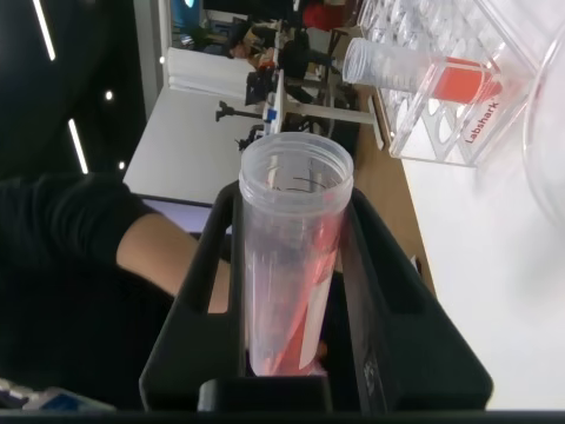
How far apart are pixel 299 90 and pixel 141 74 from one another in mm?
3189

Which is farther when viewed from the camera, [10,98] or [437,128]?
[10,98]

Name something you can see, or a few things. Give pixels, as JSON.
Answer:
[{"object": "tube", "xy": [294, 259]}]

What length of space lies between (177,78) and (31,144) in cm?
189.2

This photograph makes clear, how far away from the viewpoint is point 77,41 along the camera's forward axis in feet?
14.711

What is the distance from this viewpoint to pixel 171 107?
454.6 cm

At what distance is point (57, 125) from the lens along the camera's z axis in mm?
4404

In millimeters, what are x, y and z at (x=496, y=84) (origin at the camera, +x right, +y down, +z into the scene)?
(152, -92, 280)

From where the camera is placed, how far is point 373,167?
8.701 ft

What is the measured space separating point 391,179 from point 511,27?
6.812 feet

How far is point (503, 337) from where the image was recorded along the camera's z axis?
0.263m

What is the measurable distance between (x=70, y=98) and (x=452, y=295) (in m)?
5.254

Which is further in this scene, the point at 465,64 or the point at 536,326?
the point at 465,64

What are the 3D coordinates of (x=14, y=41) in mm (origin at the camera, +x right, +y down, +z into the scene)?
(-2747, -1747, 3685)

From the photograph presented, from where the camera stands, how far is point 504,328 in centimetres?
26.4

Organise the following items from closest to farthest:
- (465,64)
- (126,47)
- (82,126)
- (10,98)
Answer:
(465,64) → (10,98) → (82,126) → (126,47)

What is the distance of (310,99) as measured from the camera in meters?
3.443

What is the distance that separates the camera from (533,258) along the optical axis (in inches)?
9.73
